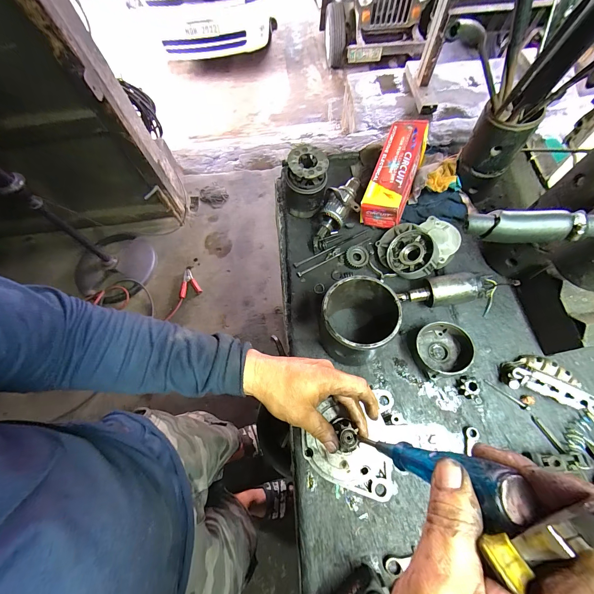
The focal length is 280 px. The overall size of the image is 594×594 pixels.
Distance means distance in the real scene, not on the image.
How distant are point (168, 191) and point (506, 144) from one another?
1433mm

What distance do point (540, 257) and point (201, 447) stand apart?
0.651 meters

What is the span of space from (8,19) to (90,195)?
25.68 inches

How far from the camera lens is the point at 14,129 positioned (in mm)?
1030

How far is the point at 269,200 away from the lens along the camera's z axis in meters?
1.587

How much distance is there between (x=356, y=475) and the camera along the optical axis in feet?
1.138

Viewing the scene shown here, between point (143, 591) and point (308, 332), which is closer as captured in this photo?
point (143, 591)

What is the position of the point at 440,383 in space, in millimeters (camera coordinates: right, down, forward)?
(227, 136, 439)

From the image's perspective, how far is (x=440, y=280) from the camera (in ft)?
1.503

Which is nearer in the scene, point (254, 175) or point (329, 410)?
point (329, 410)

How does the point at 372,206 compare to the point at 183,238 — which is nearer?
the point at 372,206

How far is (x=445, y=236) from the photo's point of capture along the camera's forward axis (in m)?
0.489

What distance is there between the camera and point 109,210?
146.9cm

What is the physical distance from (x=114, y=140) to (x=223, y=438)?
3.980 ft

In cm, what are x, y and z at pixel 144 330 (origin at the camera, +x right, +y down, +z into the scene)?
(-17.9, 3.9, 32.8)

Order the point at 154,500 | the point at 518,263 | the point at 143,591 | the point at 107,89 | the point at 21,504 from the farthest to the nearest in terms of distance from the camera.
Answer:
the point at 107,89 > the point at 518,263 > the point at 154,500 > the point at 143,591 > the point at 21,504

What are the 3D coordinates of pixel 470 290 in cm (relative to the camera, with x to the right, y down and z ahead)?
(27.9, -1.1, 44.9)

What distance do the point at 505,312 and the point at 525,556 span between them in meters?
0.437

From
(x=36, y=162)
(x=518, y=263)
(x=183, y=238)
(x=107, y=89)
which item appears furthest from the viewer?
(x=183, y=238)

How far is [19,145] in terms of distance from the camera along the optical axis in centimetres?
107.5

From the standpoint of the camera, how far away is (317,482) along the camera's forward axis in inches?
15.87

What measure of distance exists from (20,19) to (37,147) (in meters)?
0.429

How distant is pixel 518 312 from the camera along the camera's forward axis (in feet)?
1.553
